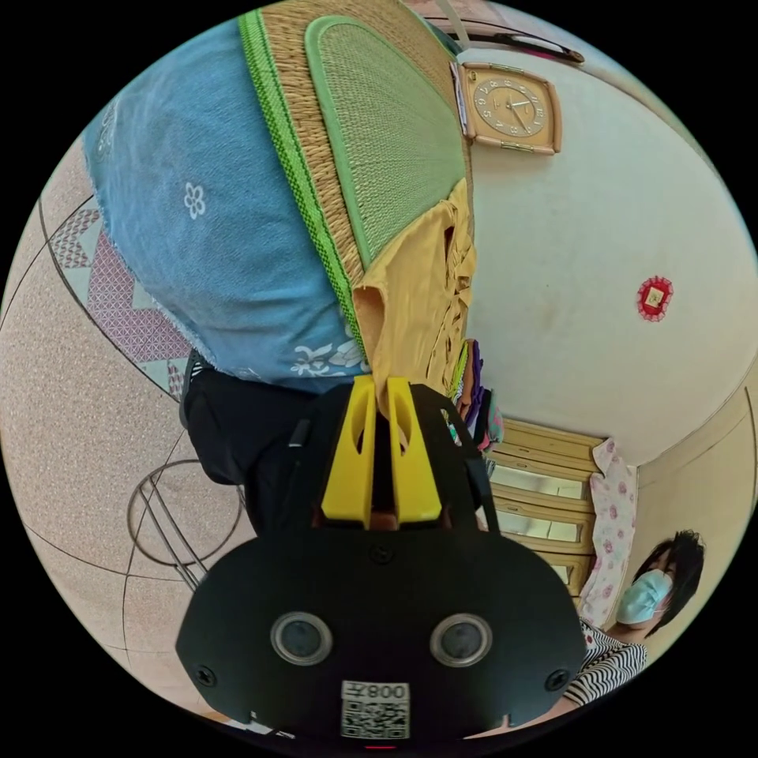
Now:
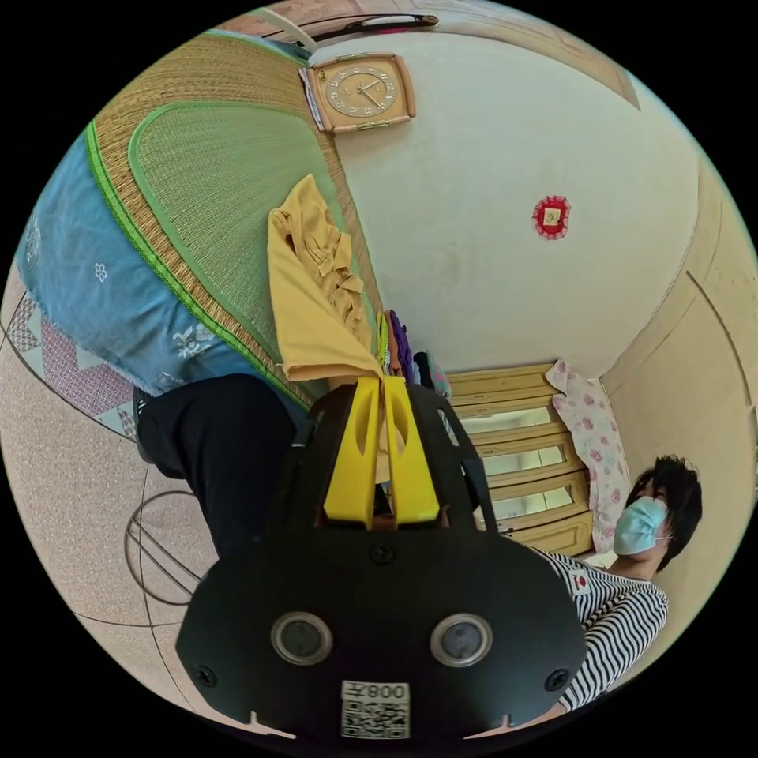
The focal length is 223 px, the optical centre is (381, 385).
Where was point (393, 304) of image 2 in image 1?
[478, 334]
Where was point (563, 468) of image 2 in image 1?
[573, 548]
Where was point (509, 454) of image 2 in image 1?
[528, 517]
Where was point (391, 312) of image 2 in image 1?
[474, 342]
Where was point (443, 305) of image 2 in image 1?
[524, 351]
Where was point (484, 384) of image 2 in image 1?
[532, 438]
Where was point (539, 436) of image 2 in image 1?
[565, 509]
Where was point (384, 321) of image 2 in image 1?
[466, 349]
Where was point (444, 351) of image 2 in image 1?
[508, 396]
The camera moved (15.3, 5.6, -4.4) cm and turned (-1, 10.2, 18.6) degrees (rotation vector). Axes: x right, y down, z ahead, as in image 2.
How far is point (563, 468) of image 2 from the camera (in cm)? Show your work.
Match in image 1: (573, 548)
Lens distortion: too large to triangulate
Depth by eye ≈ 153.9 cm
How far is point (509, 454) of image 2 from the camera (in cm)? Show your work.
Match in image 1: (528, 517)
Lens distortion: too large to triangulate
Depth by eye ≈ 172.5 cm
